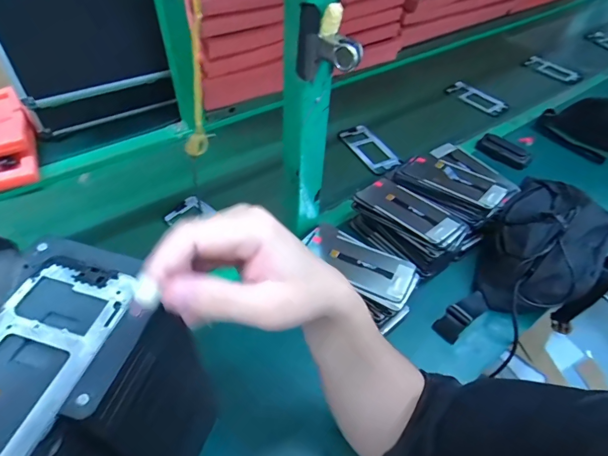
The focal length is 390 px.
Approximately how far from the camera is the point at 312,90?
0.432 m

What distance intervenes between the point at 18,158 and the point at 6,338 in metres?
0.623

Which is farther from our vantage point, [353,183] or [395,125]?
[395,125]

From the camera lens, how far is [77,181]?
751 millimetres

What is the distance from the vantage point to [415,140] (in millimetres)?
1311

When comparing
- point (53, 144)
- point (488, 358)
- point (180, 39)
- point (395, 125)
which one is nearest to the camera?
point (488, 358)

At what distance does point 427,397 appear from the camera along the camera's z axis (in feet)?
1.207

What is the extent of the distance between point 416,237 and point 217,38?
52.7 centimetres

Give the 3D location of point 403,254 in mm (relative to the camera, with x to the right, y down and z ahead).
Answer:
(155, 41, 604)

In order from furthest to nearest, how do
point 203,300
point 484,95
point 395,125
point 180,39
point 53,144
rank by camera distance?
point 395,125
point 484,95
point 53,144
point 180,39
point 203,300

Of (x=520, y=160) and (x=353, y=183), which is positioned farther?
(x=520, y=160)

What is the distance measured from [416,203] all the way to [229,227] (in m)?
0.453

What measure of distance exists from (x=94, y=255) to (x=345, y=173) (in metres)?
0.559

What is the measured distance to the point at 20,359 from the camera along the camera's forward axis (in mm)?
234

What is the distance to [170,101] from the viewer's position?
835 mm

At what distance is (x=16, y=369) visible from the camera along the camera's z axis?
0.756 feet

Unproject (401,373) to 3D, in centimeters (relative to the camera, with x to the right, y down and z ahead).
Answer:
(9.2, 13.8, 36.7)

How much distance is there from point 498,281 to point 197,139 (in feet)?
1.589

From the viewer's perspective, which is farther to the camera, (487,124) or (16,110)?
(487,124)

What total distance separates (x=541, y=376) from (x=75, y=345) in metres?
1.513

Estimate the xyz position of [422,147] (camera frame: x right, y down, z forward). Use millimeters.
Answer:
(402, -271, 1309)

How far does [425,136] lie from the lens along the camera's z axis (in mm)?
1257

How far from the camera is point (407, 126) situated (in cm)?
128.7
